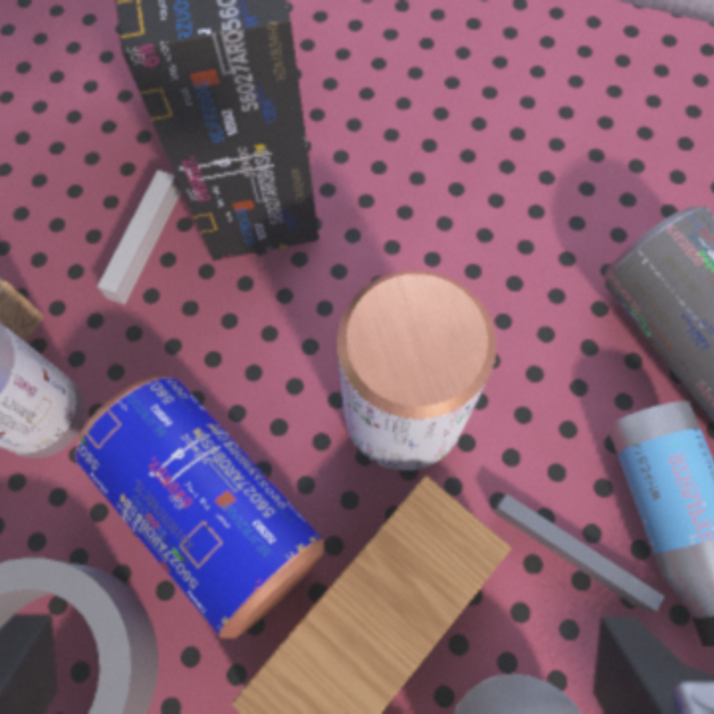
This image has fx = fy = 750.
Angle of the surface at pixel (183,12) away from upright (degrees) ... 90
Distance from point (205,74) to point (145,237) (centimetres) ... 16.0
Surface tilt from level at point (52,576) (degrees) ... 0
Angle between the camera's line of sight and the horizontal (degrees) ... 71
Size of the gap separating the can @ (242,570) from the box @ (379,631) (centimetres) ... 1.4
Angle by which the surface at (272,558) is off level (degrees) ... 18
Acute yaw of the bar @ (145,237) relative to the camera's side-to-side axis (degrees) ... 70
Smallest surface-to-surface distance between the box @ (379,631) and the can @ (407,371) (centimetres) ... 1.0
